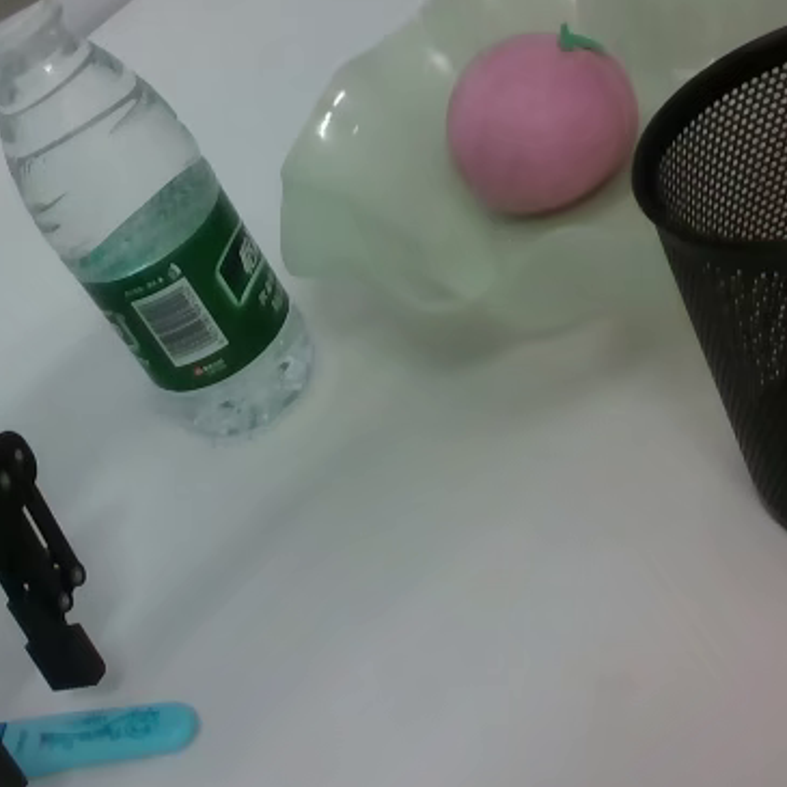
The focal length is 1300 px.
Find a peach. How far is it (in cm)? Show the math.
Position in the image: (544, 123)
Edges: (455, 165), (628, 78)
Size in the image = √((628 - 455)² + (165 - 78)²) = 194 px
Actual size ≈ 6.5 cm
Depth = focal length · actual size / size in the image = 1300 · 6.5 / 194 = 43.6 cm
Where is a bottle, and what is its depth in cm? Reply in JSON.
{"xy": [158, 244], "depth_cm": 42.4}
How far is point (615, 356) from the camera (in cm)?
40.9
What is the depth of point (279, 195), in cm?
59.1
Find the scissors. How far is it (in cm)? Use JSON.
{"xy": [89, 732], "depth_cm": 39.2}
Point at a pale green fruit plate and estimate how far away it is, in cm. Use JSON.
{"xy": [395, 227], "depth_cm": 49.0}
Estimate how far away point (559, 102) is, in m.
0.442
